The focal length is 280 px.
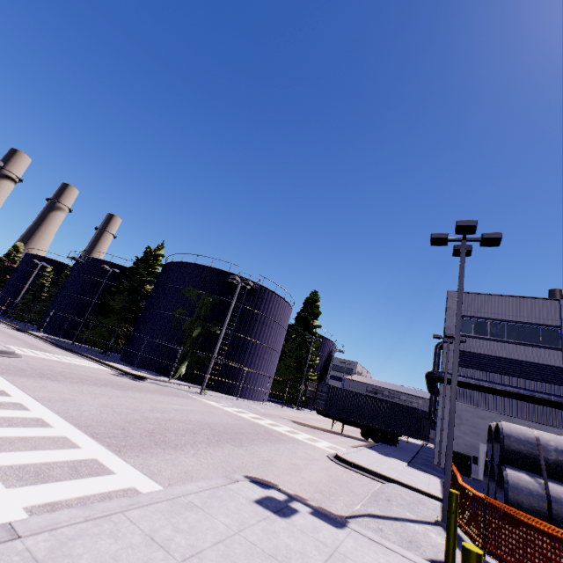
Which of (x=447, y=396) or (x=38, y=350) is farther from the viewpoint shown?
(x=447, y=396)

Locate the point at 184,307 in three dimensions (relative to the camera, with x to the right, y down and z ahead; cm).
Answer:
(-1036, 277, 3000)

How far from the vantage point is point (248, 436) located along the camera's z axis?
12938 mm

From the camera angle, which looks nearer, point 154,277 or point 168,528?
point 168,528

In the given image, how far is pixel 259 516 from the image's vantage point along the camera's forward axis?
517 cm

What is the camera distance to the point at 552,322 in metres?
23.0

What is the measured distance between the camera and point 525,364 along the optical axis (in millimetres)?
22641

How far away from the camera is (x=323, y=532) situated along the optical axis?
5.30 m

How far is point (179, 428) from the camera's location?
35.1 ft

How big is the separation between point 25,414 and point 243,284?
758 inches

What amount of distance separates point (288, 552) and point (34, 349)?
79.2ft

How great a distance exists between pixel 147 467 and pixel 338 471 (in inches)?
324

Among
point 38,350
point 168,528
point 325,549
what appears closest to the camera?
point 168,528

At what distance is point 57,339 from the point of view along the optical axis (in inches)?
1336

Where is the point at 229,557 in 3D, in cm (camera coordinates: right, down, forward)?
(-71, 373, 381)

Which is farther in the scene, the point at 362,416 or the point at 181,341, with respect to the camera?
the point at 181,341

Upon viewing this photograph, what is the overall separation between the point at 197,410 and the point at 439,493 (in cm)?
1207

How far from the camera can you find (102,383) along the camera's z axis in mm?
15070

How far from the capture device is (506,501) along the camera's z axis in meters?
10.8

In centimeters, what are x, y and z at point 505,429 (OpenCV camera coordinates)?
(1002, 663, 1259)

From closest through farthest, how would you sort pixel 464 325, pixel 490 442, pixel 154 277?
1. pixel 490 442
2. pixel 464 325
3. pixel 154 277

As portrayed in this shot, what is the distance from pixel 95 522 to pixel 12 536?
901 millimetres

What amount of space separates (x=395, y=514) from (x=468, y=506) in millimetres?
2027
